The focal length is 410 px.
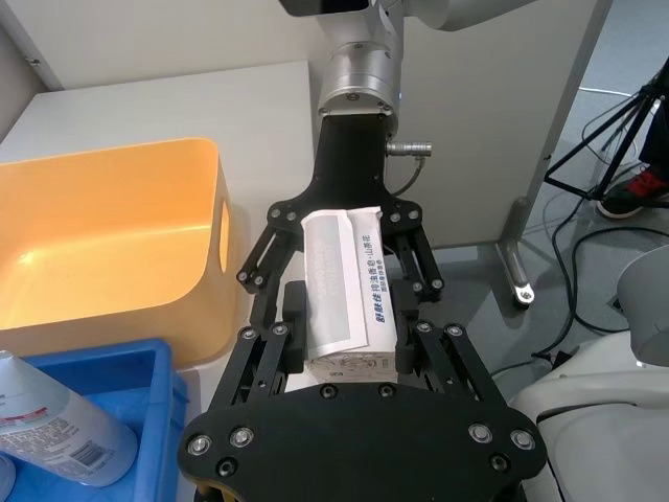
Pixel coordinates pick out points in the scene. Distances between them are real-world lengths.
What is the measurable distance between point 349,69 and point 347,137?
0.151ft

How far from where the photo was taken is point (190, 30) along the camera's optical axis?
69.9 centimetres

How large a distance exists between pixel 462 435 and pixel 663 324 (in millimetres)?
399

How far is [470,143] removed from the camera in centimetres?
96.5

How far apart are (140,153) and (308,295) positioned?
327mm

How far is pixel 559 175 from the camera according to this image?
1.60 m

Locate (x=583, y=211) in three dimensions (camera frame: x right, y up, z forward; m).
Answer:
(0.912, 0.145, 1.489)

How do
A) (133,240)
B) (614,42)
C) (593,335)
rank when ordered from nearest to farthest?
(133,240) < (593,335) < (614,42)

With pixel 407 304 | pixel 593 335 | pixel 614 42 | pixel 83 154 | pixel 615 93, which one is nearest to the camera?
pixel 407 304

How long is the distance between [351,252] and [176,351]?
24.4 cm

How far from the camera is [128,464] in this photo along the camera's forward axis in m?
0.33

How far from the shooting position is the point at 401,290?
0.17 meters

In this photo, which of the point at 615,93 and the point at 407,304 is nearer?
the point at 407,304

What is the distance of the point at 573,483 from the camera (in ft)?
1.84

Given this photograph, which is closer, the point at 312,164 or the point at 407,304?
the point at 407,304

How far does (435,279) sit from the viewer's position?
0.20 meters

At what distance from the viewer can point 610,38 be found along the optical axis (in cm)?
223.0

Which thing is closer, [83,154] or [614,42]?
[83,154]

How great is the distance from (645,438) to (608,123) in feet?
3.81

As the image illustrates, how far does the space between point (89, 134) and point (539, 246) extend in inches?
52.01

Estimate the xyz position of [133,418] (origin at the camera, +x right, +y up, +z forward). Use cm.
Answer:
(-17.5, -14.6, 35.6)

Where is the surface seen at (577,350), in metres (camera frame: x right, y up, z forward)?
(0.475, -0.194, 0.794)

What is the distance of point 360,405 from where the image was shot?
10.8 cm
